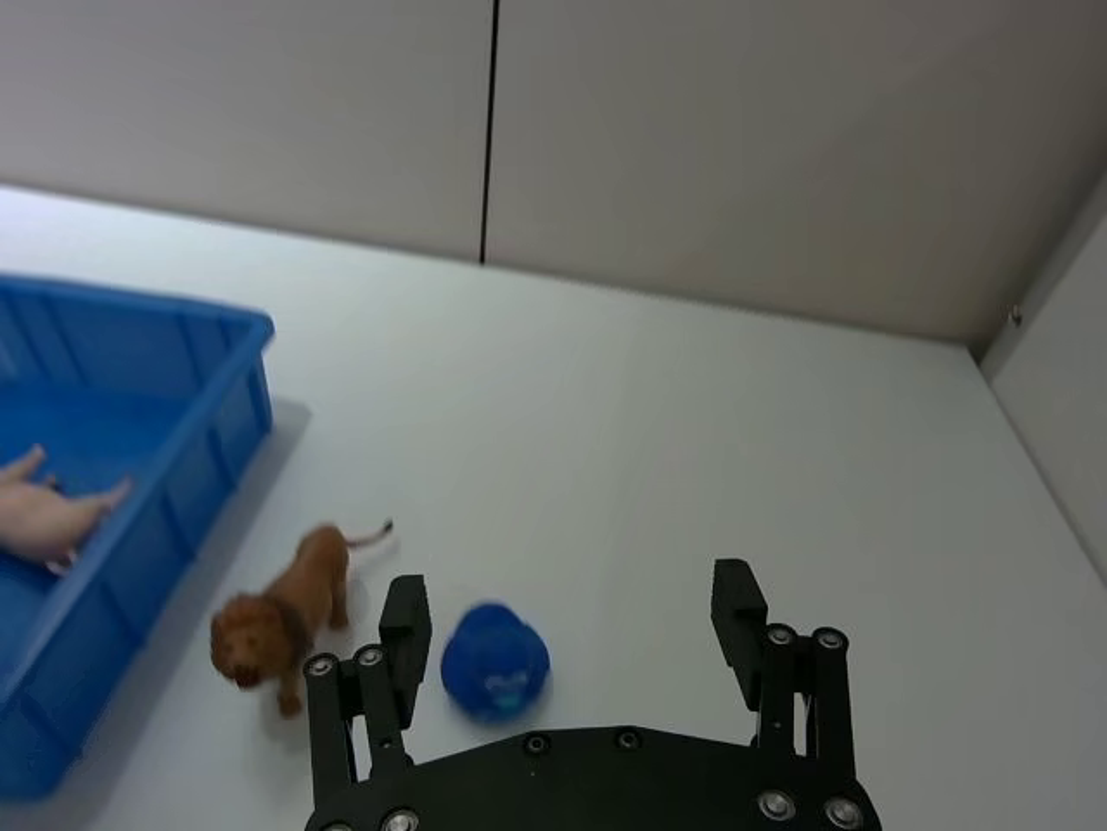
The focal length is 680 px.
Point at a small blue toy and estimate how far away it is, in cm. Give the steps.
Pixel: (495, 657)
Endpoints: (453, 633), (535, 701)
Size in the image = √((535 − 453)² + (701 − 633)²) = 107 px
Real size ≈ 4.6 cm
Depth = focal length × real size / size in the image = 680 × 4.6 / 107 = 29.2 cm
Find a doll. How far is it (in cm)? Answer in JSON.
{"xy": [44, 515], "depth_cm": 30.6}
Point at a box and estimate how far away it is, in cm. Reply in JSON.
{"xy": [173, 314], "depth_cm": 36.9}
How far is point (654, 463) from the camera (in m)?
0.424
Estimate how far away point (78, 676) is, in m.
0.255
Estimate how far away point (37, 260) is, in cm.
50.8
